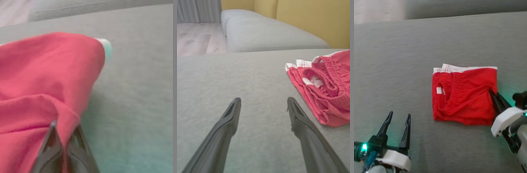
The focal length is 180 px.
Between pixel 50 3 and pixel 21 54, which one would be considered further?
pixel 50 3

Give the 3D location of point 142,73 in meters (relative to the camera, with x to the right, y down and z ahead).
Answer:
(0.048, -0.011, 0.166)

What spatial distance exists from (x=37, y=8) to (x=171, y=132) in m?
0.483

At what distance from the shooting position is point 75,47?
11.4cm

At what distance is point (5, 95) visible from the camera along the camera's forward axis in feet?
0.383

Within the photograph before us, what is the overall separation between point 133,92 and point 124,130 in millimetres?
37

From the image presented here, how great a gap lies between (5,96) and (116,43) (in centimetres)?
13.6

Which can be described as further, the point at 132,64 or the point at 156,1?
the point at 156,1

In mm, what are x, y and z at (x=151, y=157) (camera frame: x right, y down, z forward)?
(39, 43, 110)

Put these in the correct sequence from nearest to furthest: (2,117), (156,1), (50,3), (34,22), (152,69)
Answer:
1. (2,117)
2. (152,69)
3. (34,22)
4. (156,1)
5. (50,3)

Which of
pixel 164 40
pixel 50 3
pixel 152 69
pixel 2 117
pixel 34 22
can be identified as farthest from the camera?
pixel 50 3

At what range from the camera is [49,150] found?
7.4cm

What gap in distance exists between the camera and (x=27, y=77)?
117mm

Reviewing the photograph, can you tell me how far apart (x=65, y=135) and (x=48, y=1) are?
0.495 metres

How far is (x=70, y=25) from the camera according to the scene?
27.6cm

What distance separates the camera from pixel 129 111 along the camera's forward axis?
0.448ft

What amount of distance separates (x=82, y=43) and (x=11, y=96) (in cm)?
5.7

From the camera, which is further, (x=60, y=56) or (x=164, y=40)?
(x=164, y=40)

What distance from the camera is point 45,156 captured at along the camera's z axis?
2.77 inches

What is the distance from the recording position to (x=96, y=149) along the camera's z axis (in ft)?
0.383

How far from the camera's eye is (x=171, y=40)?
20.2 cm

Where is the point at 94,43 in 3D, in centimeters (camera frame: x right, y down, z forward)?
(0.5, -2.6, 11.7)

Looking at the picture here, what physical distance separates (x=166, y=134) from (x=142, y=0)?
0.397m
